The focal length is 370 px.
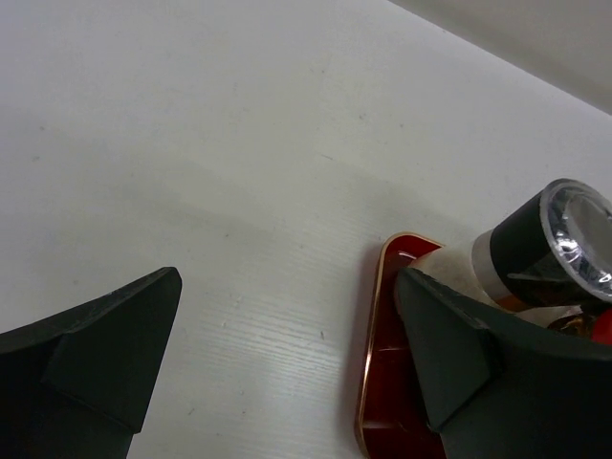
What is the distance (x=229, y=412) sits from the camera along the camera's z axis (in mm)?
213

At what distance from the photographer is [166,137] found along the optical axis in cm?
27.3

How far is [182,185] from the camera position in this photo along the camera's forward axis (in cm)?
26.1

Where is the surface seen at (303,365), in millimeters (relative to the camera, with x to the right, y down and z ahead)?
(3, 84, 238)

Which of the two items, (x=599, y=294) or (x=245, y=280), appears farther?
(x=245, y=280)

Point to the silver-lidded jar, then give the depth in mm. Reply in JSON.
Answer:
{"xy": [564, 239], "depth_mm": 163}

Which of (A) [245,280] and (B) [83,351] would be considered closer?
(B) [83,351]

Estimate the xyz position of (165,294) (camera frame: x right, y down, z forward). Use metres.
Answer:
(-0.049, 0.022, 0.137)

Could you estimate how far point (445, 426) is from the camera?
0.340 feet

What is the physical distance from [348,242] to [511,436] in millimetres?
219

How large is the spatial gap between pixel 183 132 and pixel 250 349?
0.544 feet

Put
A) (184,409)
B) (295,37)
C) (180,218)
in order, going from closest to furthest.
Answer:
1. (184,409)
2. (180,218)
3. (295,37)

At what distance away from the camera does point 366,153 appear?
0.335m

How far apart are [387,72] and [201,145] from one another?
0.228 metres

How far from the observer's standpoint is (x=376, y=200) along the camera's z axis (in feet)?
1.035

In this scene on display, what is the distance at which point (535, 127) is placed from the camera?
446 millimetres

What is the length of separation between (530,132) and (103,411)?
1.646 feet

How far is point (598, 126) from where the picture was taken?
0.500 metres
